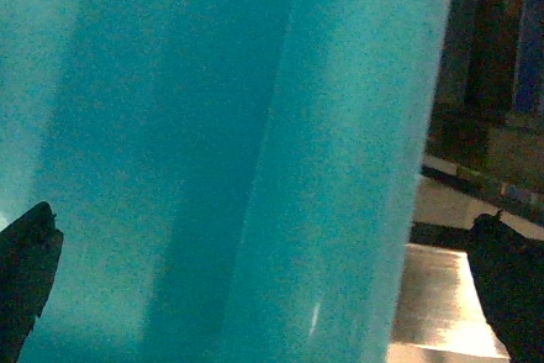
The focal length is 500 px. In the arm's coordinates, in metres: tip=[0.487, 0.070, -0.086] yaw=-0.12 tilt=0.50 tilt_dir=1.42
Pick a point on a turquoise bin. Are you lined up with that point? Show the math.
Turquoise bin: at (157, 20)
Where the gripper would land: (246, 175)
Gap right in the image ~ -0.030 m
Gap up in the image ~ 0.051 m
Image right, in the arm's axes = (cos(yaw), sin(yaw)) = (cos(-0.12), sin(-0.12)) = (0.993, -0.120)
Image up, in the arm's axes = (-sin(yaw), cos(yaw)) = (0.120, 0.993)
Move = gap right * image right + gap up * image up = -0.030 * (0.993, -0.120) + 0.051 * (0.120, 0.993) = (-0.024, 0.054) m
Goal = tip + move = (0.487, 0.070) + (-0.024, 0.054) = (0.463, 0.124) m
Length of the move = sqrt((-0.024)**2 + 0.054**2) = 0.059 m
Lined up (within 0.02 m)? 0.059 >= 0.02, so no
